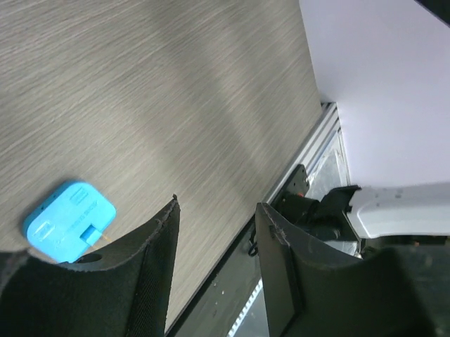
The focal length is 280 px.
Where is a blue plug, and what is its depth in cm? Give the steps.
Pixel: (71, 220)
Edge pixels: (46, 199), (91, 244)
Size in pixels = √((91 − 46)² + (244 − 199)²) = 64 px
Actual size ≈ 5.6 cm
Distance from the camera = focal length × actual size / size in pixels = 280 × 5.6 / 64 = 24.5 cm
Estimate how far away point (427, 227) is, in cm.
33.5
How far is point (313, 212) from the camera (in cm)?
45.8
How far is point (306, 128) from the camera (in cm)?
57.4
